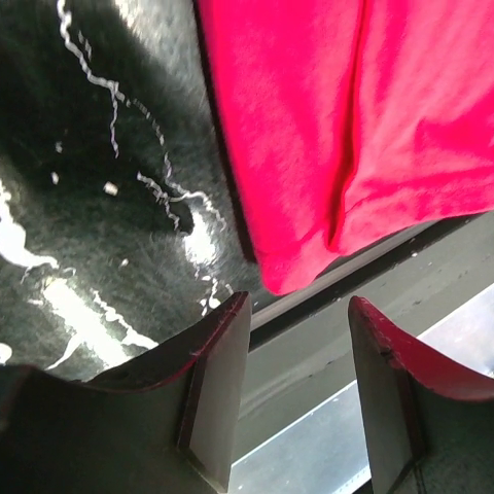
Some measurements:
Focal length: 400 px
TCP lateral offset to the red fabric at (x=366, y=110):
Right: 1.0 inches
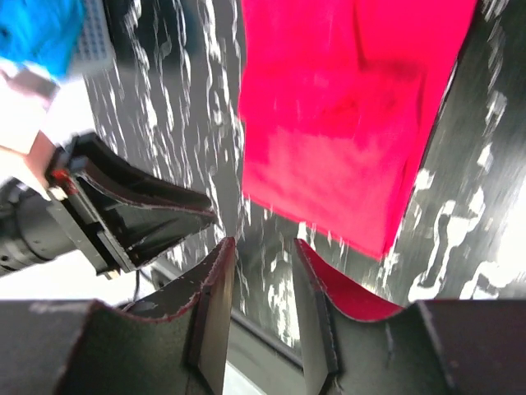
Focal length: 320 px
TCP lateral offset to the red fabric at (x=346, y=77):
Right: 2.6 inches
